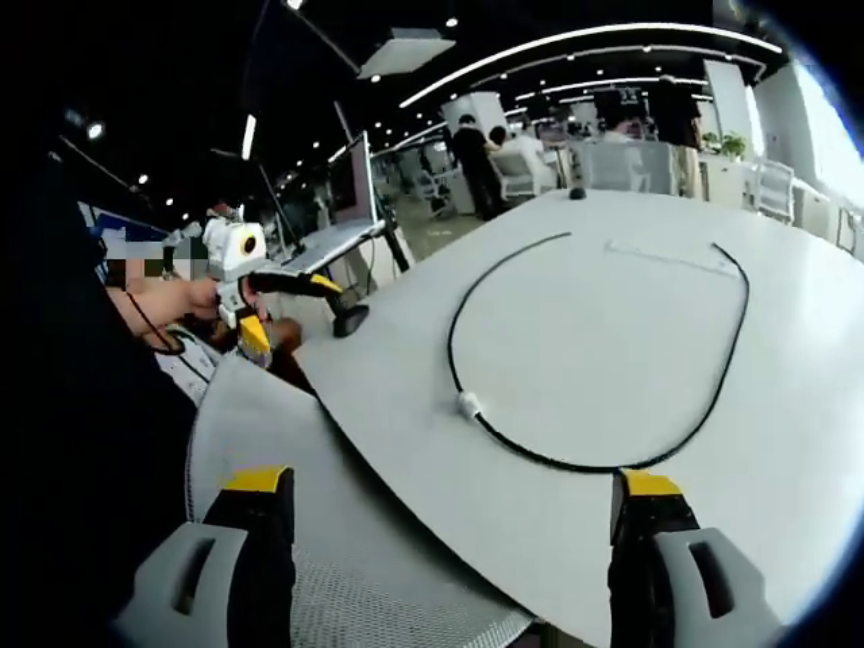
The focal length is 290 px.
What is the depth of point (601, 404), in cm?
26.3
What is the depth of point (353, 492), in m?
0.281
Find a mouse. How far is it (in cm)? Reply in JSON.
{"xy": [348, 320], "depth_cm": 54.5}
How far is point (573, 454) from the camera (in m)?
0.233
